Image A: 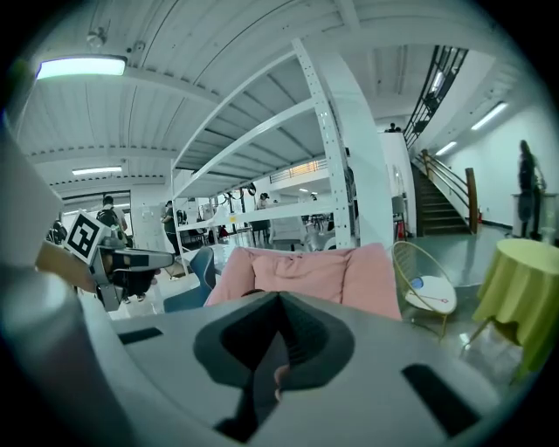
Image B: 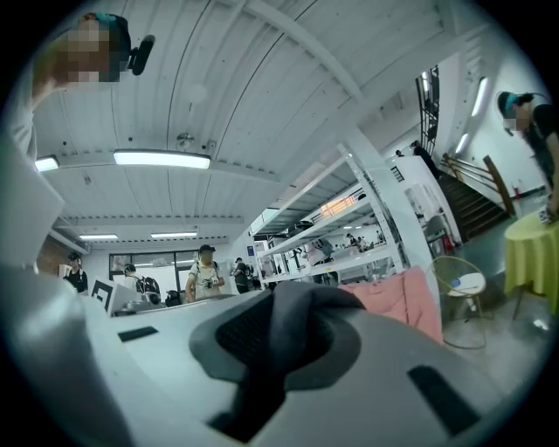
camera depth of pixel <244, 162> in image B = 206.7 cm
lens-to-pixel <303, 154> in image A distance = 96.0 cm
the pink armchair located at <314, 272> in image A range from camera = 42.4 cm
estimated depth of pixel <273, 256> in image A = 54.9 cm
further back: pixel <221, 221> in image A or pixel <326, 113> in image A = Pixel <221, 221> in image A
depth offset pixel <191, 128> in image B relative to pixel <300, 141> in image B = -72.0 cm
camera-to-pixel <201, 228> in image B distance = 383.1 cm
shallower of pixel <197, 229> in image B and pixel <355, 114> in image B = Pixel <355, 114> in image B
